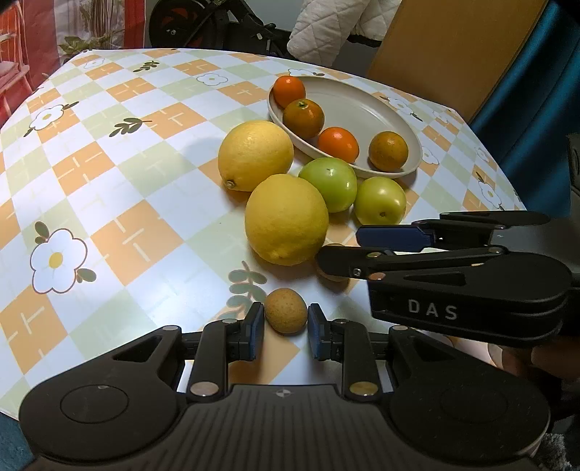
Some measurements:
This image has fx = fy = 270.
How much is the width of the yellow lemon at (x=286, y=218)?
Around 0.052m, I'd say.
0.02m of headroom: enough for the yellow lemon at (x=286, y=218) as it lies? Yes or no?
no
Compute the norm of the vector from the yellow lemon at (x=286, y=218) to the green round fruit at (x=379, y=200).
Somewhere around 0.091m.
